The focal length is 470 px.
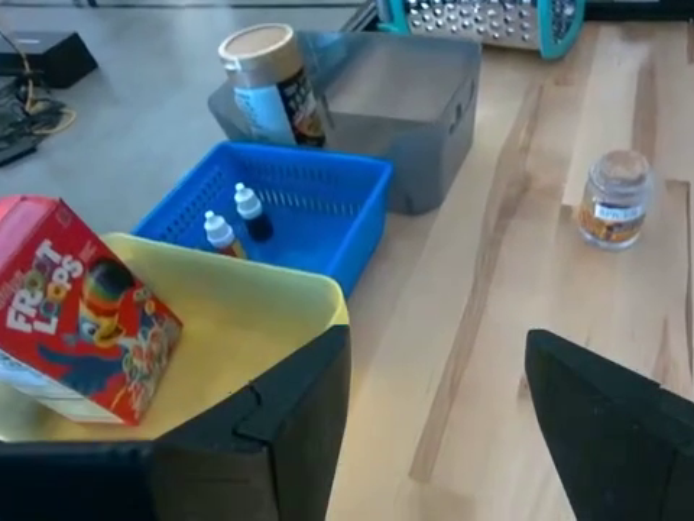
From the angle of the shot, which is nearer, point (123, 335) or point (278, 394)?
point (278, 394)

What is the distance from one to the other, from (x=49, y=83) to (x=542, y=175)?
130.52 inches

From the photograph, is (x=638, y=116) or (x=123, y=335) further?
(x=638, y=116)

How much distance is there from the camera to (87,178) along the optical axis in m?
2.174

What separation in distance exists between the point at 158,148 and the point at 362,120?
1989 millimetres

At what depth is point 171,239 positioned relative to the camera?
0.348 m

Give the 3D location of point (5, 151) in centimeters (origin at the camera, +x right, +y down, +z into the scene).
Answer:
(-166.6, -53.6, 248.1)

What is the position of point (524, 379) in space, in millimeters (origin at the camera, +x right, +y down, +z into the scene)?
(101, 68, 257)

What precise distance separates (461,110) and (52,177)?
2371 mm

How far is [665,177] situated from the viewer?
1.093 feet

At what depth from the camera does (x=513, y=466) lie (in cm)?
22.8

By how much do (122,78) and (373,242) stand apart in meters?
3.003

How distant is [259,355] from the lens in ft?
1.011

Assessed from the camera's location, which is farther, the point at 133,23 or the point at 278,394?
the point at 133,23

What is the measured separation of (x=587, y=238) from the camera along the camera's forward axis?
308mm

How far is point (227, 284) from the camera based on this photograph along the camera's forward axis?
11.57 inches

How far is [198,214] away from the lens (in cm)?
36.6

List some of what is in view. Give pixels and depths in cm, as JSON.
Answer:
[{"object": "brown cup", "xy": [268, 84], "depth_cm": 35.5}, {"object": "red cereal box", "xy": [54, 313], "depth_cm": 24.3}]
